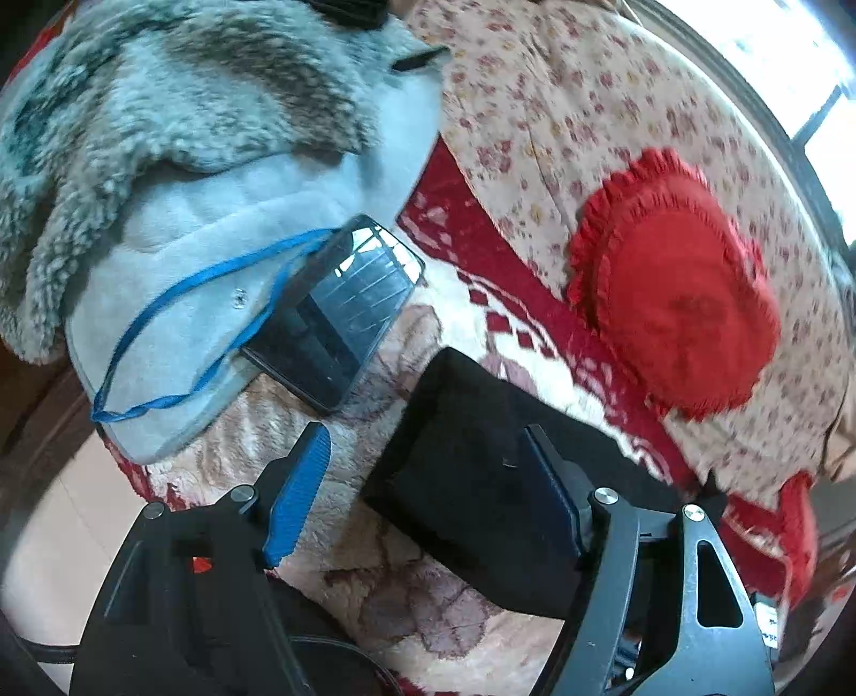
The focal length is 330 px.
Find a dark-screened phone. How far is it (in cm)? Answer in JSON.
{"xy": [342, 316], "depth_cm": 22.5}
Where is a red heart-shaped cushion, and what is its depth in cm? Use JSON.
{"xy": [679, 300], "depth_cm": 35.0}
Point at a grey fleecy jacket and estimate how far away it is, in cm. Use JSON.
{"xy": [187, 134], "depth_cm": 11.0}
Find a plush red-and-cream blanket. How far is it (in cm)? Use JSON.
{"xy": [406, 605], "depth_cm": 16.3}
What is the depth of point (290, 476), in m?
0.08
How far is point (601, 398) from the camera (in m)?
0.31
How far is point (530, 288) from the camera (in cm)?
37.8
